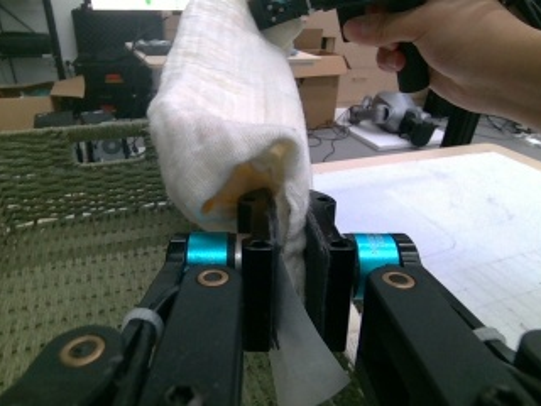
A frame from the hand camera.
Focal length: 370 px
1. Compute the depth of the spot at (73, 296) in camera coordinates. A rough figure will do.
0.3 meters
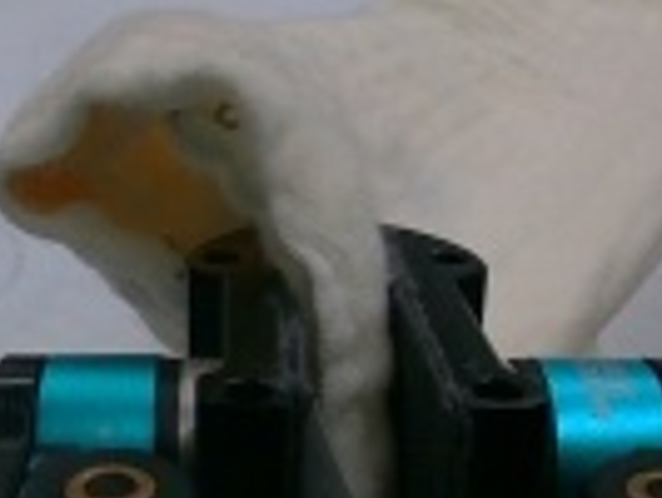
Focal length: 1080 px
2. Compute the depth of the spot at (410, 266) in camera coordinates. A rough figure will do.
0.1 meters
